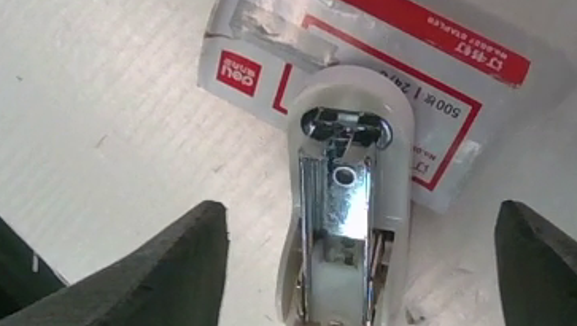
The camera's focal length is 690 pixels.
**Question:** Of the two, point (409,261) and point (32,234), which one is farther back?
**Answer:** point (32,234)

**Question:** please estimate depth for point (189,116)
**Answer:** about 182mm

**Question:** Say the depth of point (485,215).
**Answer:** about 165mm

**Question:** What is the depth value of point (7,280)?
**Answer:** about 216mm

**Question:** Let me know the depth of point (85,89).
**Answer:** about 189mm

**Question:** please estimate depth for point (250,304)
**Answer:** about 191mm

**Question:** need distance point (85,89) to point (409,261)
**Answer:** about 97mm

